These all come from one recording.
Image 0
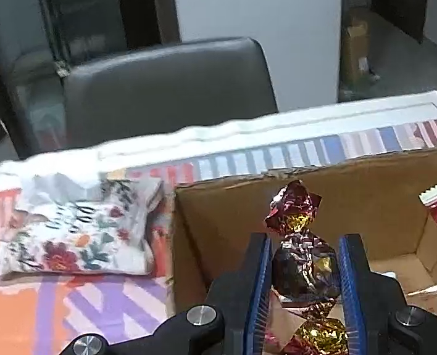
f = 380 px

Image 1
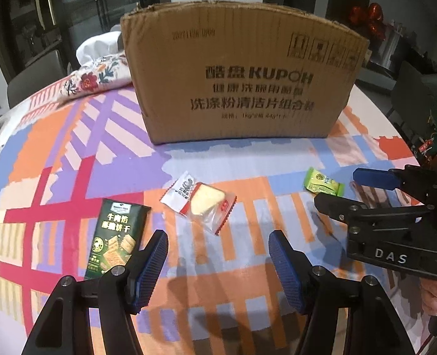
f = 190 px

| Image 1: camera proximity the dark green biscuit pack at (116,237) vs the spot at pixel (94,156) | The dark green biscuit pack at (116,237). |
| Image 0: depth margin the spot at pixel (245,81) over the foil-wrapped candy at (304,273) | 51.5 cm. |
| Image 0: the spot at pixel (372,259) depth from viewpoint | 35.7 cm. |
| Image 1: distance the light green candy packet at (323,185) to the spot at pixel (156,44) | 20.1 cm. |
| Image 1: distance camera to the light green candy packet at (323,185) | 17.4 cm. |
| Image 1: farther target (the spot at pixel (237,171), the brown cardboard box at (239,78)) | The spot at pixel (237,171). |
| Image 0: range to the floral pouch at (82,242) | 39.0 cm. |
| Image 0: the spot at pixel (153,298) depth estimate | 38.5 cm. |
